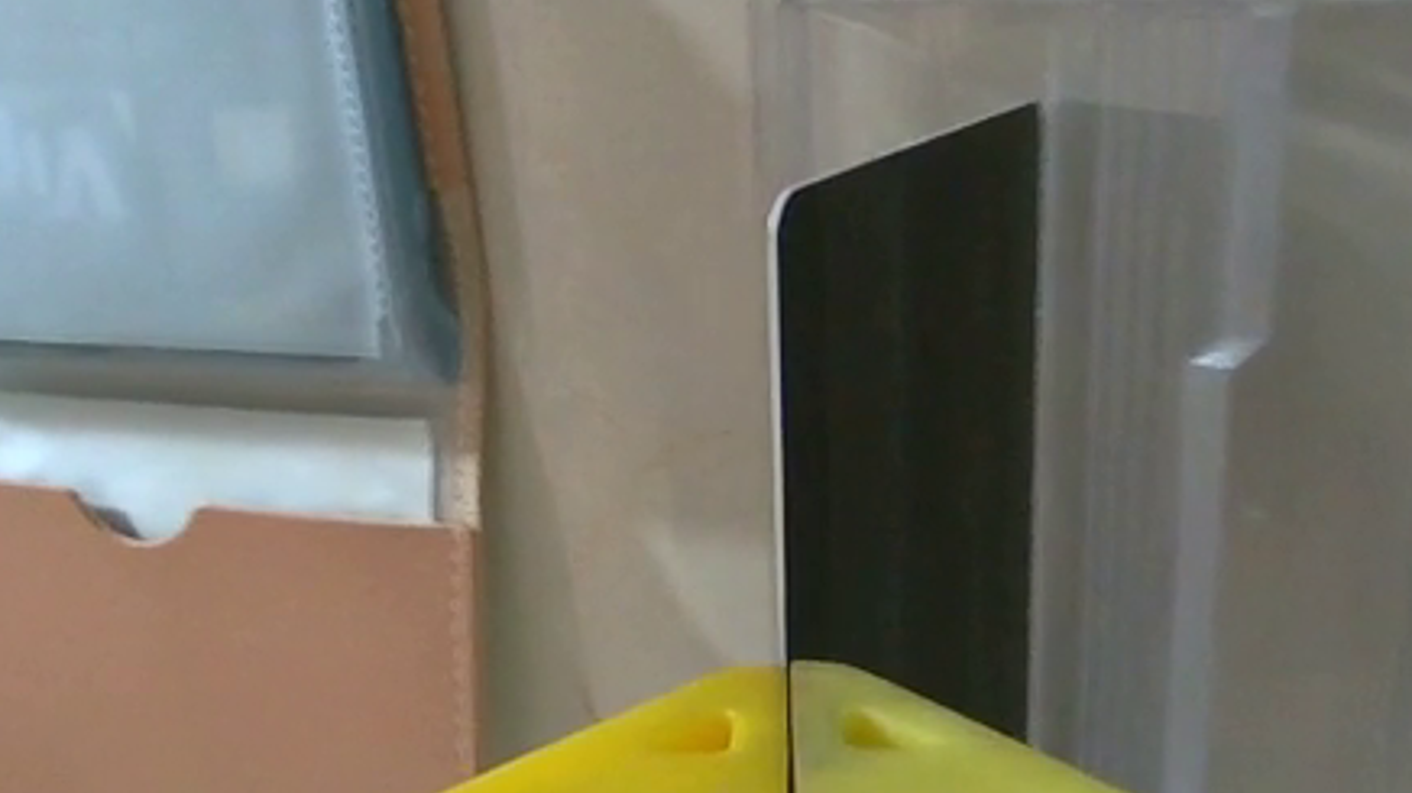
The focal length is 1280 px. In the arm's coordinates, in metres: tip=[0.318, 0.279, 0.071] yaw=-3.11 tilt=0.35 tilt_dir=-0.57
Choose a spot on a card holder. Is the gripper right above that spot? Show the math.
Card holder: pixel (150, 716)
Spot straight below the gripper: (835, 646)
Error right in the picture ≈ -0.107 m
Error up in the picture ≈ -0.049 m
Picture right, in the arm's axes = (cos(yaw), sin(yaw)) = (cos(-3.11), sin(-3.11)) = (-1.000, -0.032)
Picture up, in the arm's axes = (-sin(yaw), cos(yaw)) = (0.032, -1.000)
Move = error right × picture right + error up × picture up = -0.107 × (-1.000, -0.032) + (-0.049) × (0.032, -1.000) = (0.105, 0.052) m
Goal = tip + move = (0.318, 0.279) + (0.105, 0.052) = (0.423, 0.331) m
Length of the move = √(0.105² + 0.052²) = 0.117 m
Lined up (within 0.02 m)? 0.117 ≥ 0.02, so no
